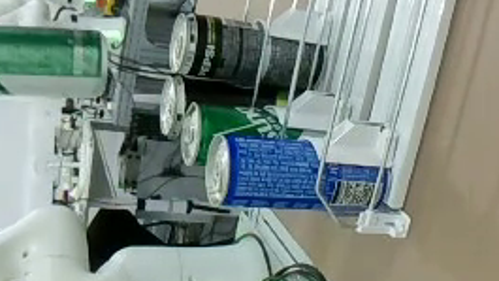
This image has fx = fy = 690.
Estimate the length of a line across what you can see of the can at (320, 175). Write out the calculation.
Actual span ≈ 13.9 cm
Endpoints: (206, 167), (388, 180)
Span in the image = √((388 − 206)² + (180 − 167)²) = 182 px
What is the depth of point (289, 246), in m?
1.07
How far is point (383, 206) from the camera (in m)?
0.53
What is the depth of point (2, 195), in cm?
259.4
